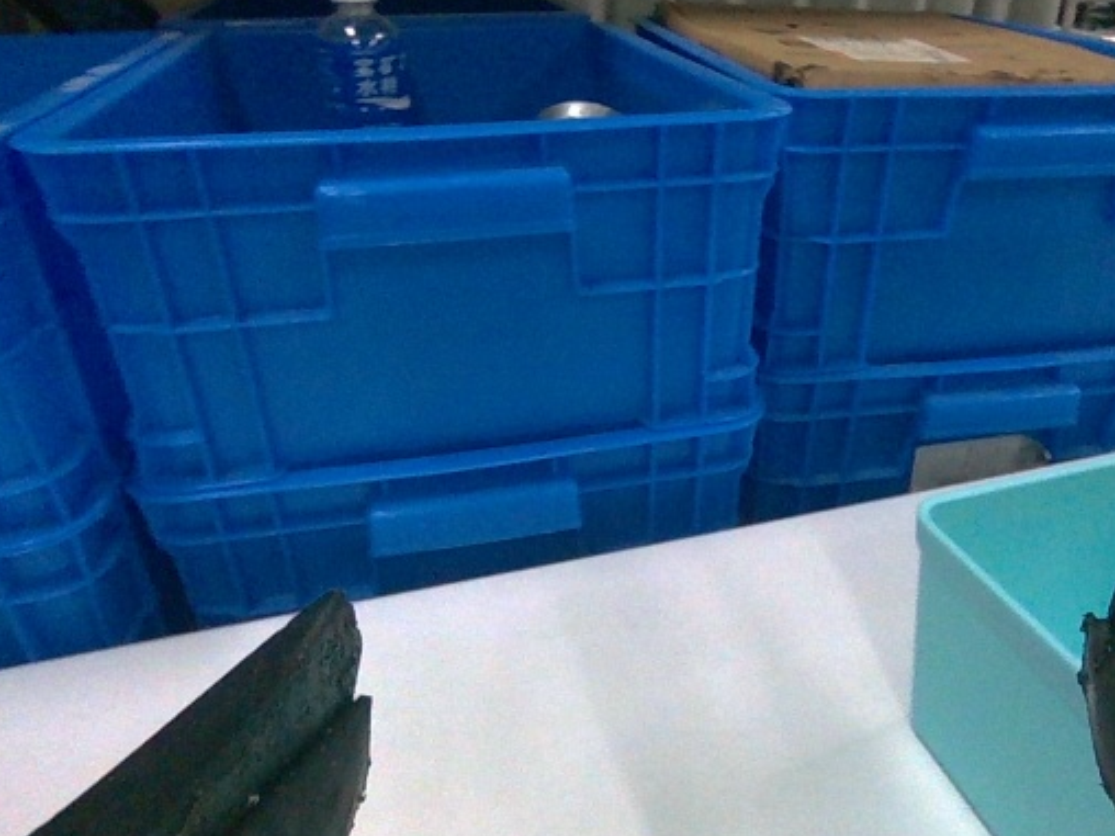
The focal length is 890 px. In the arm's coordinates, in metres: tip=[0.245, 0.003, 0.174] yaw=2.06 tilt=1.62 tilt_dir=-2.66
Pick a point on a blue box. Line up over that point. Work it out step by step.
Blue box: pixel (490, 275)
Spot straight below the gripper: below the image
Offset right in the image ≈ -0.078 m
Offset up in the image ≈ 0.305 m
Image right, in the arm's axes = (cos(yaw), sin(yaw)) = (cos(2.06), sin(2.06)) = (-0.470, 0.883)
Image up, in the arm's axes = (-sin(yaw), cos(yaw)) = (-0.883, -0.470)
Move = offset right × image right + offset up × image up = -0.078 × (-0.470, 0.883) + 0.305 × (-0.883, -0.470) = (-0.233, -0.212) m
Target = tip + move = (0.245, 0.003) + (-0.233, -0.212) = (0.012, -0.209) m
Length of the move = √((-0.233)² + (-0.212)²) = 0.315 m
Lined up already (within 0.02 m)? 0.315 ≥ 0.02, so no
